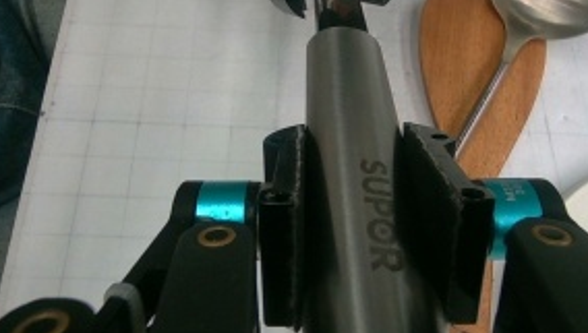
### Which sits closer to the camera, the surface at (317, 85) or the surface at (36, 9), in this frame?
The surface at (317, 85).

### ok so the steel handle @ (357, 209) and the surface at (454, 89), which one is further away from the camera in this shot
The surface at (454, 89).

### Give the depth of the surface at (100, 50) relative to the camera.
24.9 cm.

### What's the distance to the surface at (421, 168) from the camera position?
9.3 cm.

### What's the distance from my viewpoint to the surface at (266, 106)?
24.2 cm.

